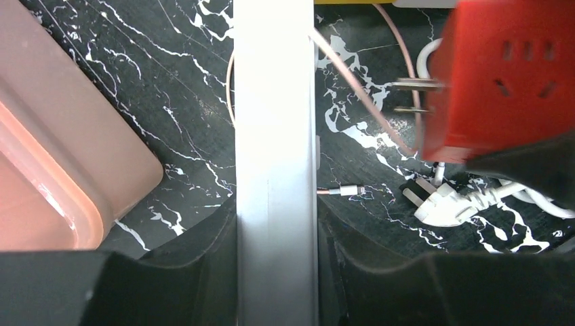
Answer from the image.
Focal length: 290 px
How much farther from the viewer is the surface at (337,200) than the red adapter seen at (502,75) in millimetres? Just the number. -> 154
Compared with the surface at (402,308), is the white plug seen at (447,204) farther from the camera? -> yes
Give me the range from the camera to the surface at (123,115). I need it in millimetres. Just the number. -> 267
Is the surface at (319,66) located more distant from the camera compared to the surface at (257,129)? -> yes
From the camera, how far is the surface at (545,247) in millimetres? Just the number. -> 245
